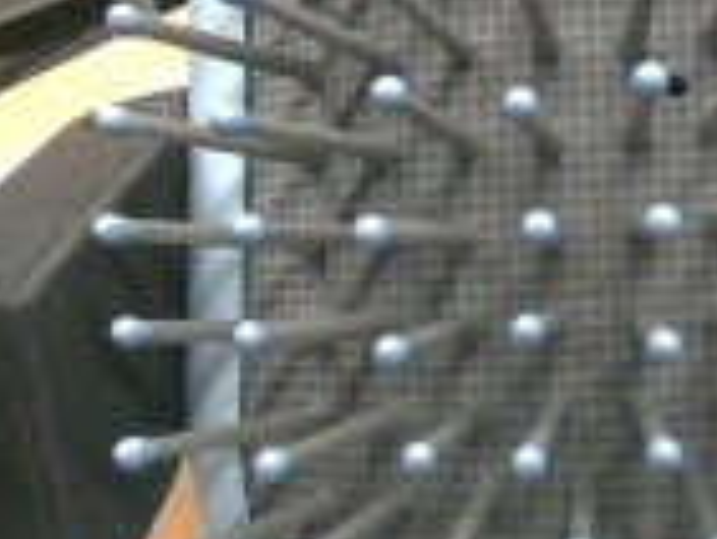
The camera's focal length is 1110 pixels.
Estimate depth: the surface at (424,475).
88 millimeters
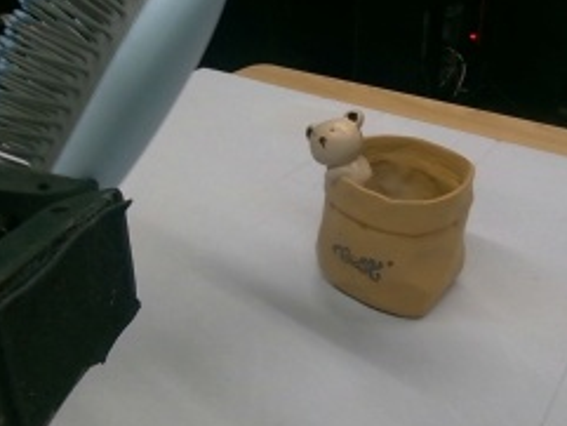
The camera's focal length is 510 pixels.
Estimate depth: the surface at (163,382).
261 millimeters
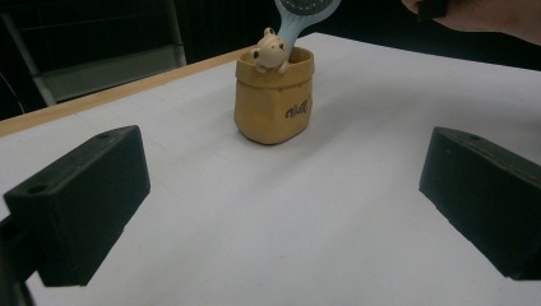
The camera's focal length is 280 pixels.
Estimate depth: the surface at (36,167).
256 millimeters
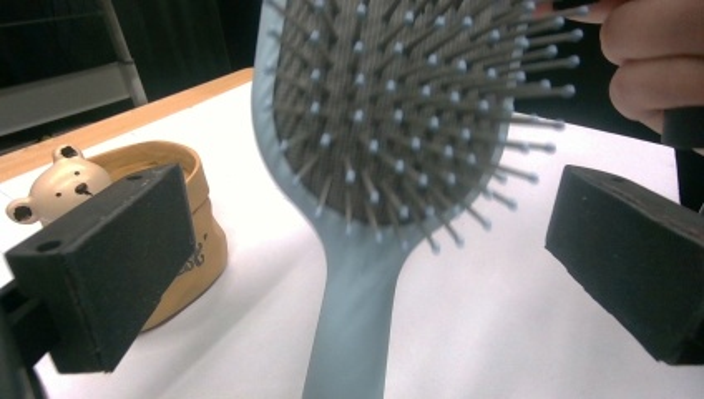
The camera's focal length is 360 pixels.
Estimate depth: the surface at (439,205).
92 millimeters
